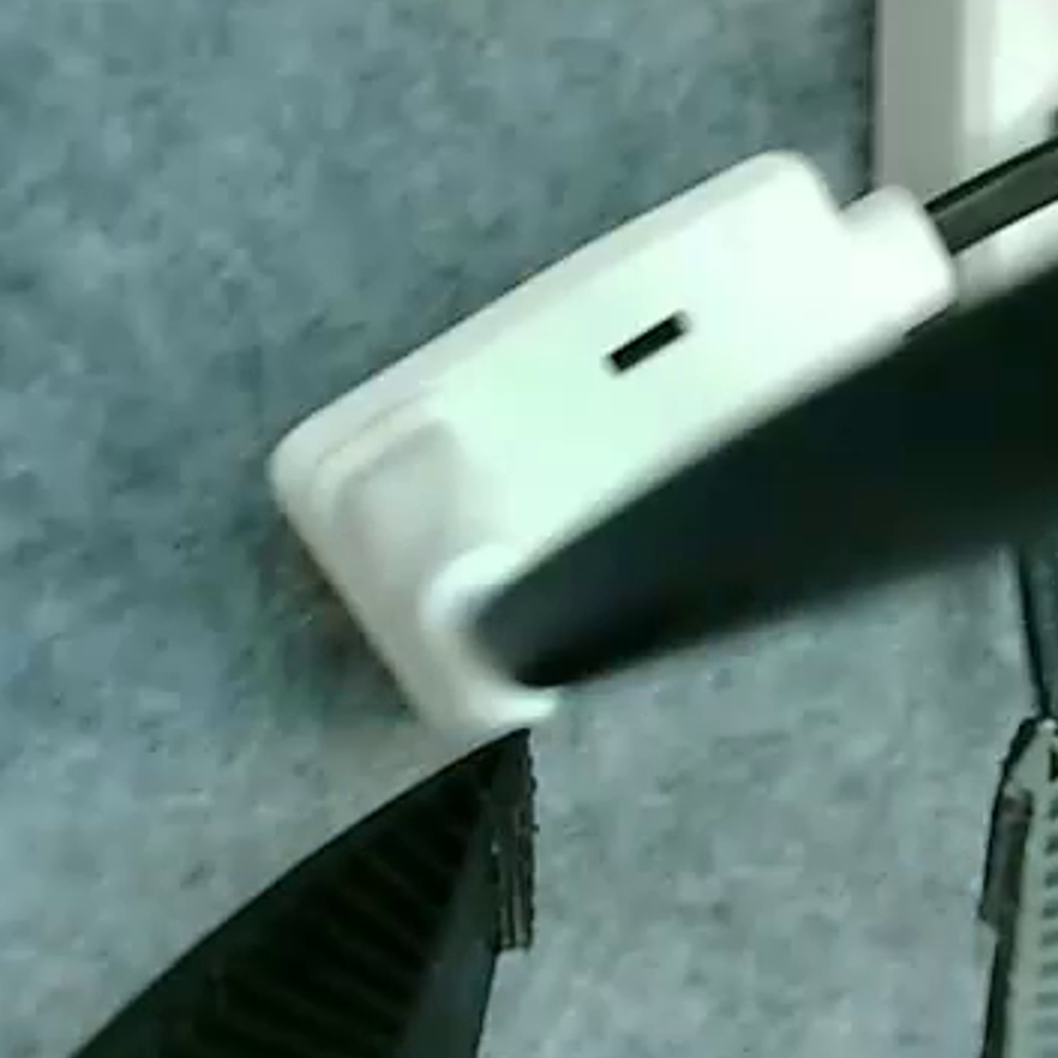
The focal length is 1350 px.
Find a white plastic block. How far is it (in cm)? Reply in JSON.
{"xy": [747, 292], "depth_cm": 10.8}
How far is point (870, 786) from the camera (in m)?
0.143
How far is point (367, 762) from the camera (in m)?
0.127
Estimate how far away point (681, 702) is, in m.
0.136
